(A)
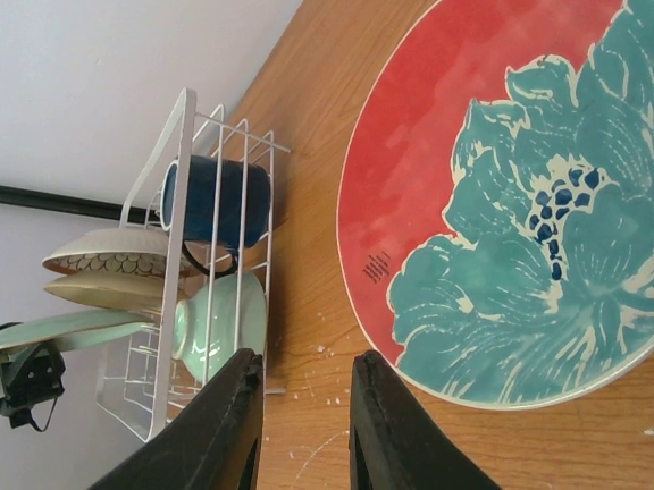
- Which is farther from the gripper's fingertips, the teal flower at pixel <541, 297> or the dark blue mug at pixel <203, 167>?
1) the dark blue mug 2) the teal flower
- 1
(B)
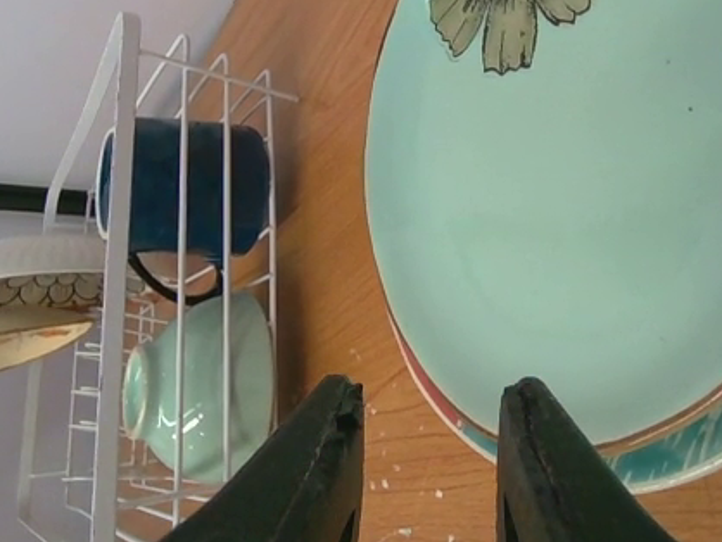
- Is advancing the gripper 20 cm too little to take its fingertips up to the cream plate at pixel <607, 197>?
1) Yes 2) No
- 2
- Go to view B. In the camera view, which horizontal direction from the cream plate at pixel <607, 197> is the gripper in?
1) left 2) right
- 1
